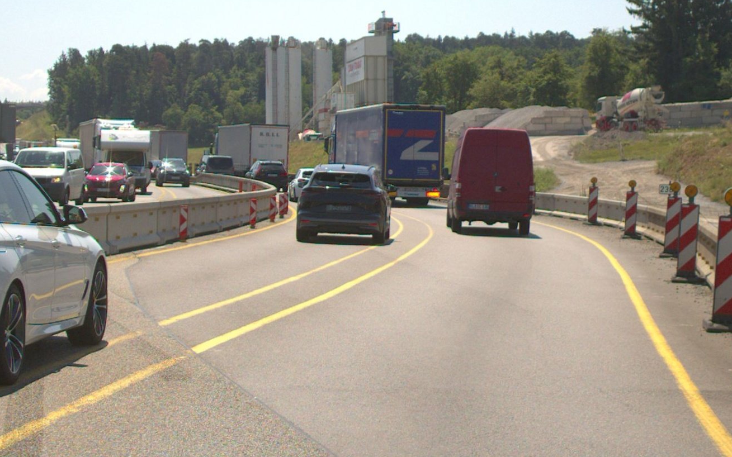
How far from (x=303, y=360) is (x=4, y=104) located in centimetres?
6579

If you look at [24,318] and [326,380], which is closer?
[24,318]

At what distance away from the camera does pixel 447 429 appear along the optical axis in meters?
11.1

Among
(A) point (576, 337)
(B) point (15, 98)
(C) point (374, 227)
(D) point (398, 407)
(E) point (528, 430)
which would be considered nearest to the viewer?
(E) point (528, 430)

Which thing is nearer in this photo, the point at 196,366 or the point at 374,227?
the point at 196,366

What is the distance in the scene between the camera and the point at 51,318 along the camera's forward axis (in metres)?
13.4

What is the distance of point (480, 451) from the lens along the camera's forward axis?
1024cm

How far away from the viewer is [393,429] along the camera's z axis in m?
11.0

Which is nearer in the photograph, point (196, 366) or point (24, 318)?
point (24, 318)

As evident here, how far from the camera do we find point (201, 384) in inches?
506

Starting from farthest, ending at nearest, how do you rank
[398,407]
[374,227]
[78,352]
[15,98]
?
[15,98] > [374,227] > [78,352] > [398,407]

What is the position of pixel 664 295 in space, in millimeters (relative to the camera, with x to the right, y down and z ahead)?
(3943, 881, 25402)

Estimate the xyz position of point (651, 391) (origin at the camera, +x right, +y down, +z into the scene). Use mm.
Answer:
(2042, 1158, 13751)

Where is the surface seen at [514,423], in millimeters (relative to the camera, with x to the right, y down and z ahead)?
(895, 1168, 11575)

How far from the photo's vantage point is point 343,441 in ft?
34.1

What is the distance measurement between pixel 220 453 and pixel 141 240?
2196 centimetres

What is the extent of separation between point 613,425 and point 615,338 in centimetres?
644

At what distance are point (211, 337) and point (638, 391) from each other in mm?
4114

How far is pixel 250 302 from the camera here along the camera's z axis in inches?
817

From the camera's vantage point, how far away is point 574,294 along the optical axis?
2481 cm

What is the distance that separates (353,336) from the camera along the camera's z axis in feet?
55.4

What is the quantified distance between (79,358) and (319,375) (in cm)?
190

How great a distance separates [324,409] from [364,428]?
787 millimetres
